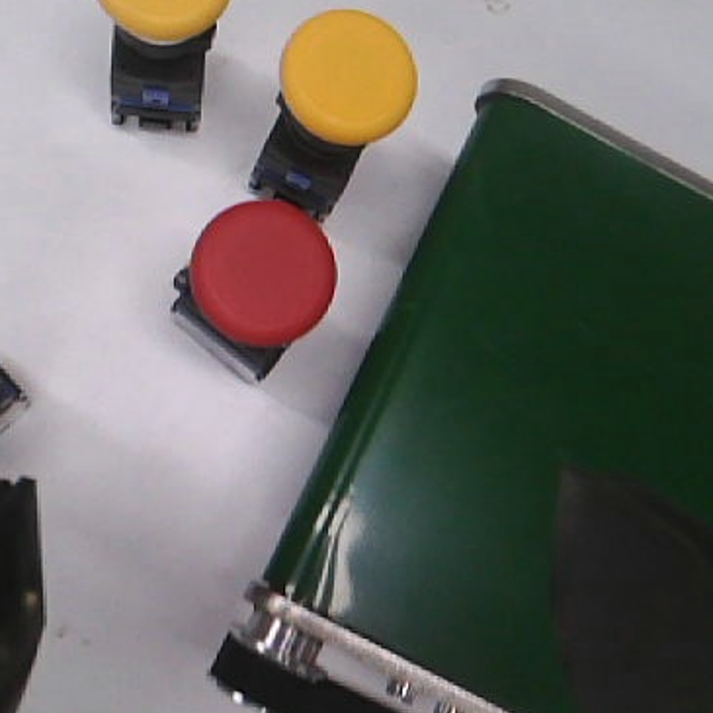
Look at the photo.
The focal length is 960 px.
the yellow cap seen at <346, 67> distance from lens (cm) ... 26.1
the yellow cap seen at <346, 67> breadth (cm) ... 3.7
